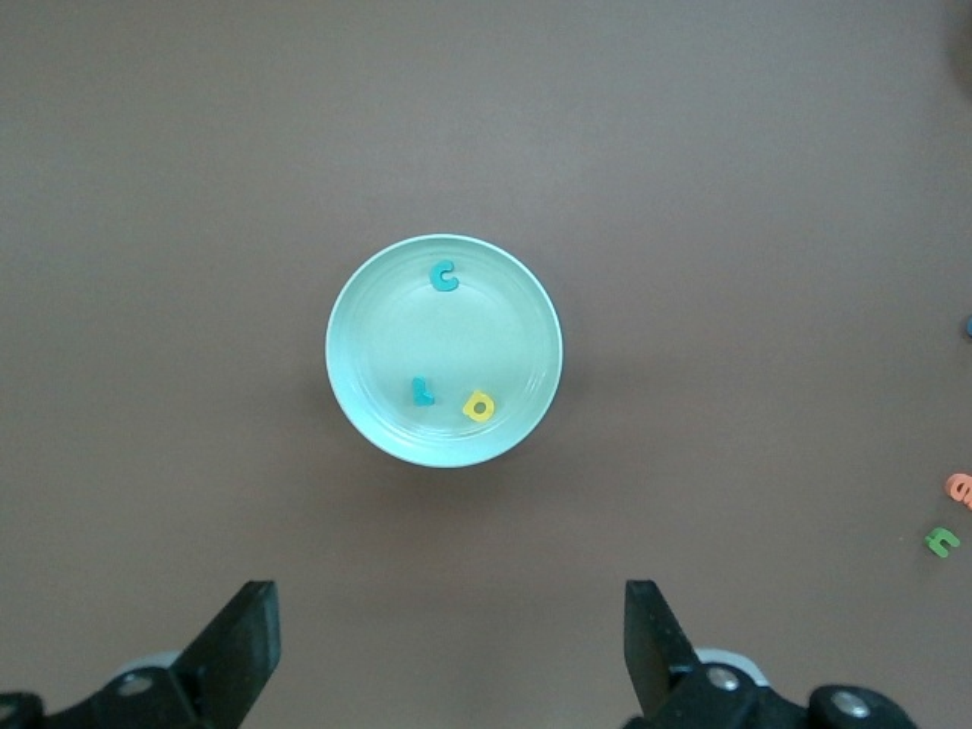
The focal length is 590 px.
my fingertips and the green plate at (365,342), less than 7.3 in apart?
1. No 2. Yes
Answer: 1
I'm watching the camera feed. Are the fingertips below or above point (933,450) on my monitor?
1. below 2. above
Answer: 1
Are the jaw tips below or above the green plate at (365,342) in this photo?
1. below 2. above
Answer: 1
